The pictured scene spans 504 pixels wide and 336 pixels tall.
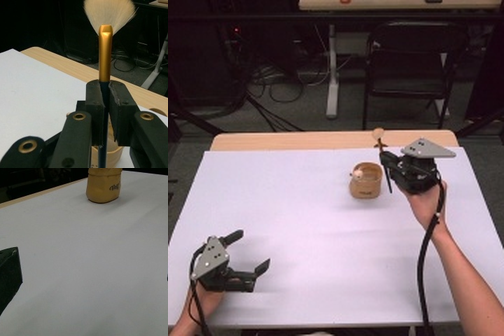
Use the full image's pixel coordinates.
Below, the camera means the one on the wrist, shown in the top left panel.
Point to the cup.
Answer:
(108, 152)

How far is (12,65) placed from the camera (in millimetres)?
497

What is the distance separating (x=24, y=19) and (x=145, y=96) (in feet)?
4.326

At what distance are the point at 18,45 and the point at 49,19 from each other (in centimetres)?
39.8

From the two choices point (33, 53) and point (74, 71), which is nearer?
point (74, 71)

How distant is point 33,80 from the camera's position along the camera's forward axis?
43.4cm

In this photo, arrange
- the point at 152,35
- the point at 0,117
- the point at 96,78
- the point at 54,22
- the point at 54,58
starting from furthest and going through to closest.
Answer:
the point at 152,35
the point at 54,22
the point at 54,58
the point at 96,78
the point at 0,117

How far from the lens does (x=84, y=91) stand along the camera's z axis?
397 mm

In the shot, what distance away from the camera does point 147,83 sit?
4.788 feet

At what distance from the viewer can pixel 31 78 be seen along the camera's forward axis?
0.442m

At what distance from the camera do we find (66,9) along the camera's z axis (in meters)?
1.533

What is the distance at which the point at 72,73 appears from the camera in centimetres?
49.7

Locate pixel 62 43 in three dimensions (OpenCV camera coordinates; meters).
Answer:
(-0.242, -0.468, 1.753)

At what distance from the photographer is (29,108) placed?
0.352m

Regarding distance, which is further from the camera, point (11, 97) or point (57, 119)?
point (11, 97)

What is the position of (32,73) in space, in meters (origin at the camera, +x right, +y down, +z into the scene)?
(-0.153, -0.030, 0.461)

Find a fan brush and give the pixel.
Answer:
[105, 52]

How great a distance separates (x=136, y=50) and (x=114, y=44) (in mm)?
308

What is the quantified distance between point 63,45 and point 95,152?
1.682 m
